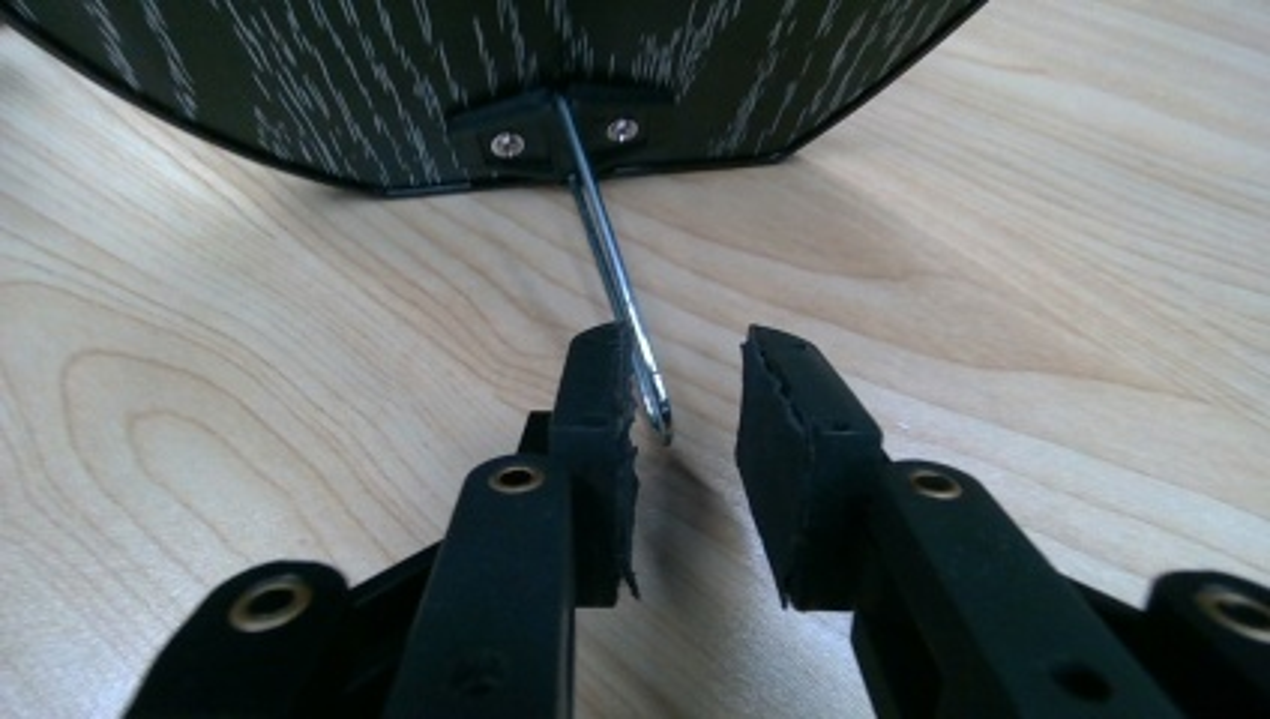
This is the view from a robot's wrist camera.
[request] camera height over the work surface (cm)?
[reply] It's 11 cm up.
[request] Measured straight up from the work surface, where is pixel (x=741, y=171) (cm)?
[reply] Its height is 0 cm.
